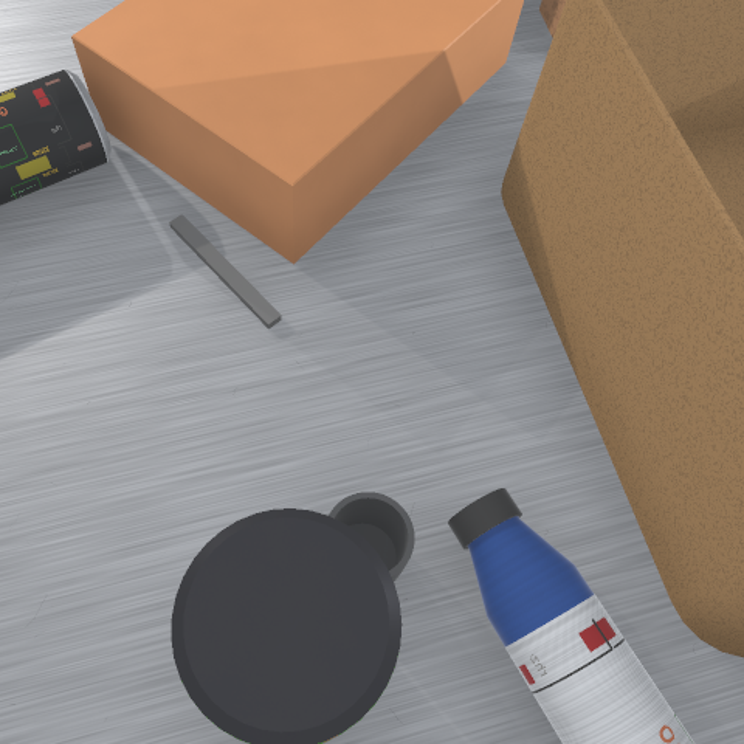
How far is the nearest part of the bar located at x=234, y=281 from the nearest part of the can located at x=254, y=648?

13.3 centimeters

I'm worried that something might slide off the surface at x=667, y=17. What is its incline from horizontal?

90 deg

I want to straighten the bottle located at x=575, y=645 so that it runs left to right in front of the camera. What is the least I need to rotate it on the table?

60 deg

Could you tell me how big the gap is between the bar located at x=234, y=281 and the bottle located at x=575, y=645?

13.8 centimeters

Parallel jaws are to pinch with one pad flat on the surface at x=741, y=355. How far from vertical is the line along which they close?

90 deg

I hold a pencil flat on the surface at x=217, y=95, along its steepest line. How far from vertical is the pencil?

90 deg

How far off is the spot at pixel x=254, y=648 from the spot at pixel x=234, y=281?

23.4 centimeters

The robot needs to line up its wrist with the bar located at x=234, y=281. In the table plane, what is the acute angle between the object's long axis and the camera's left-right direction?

47 deg

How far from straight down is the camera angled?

28 deg

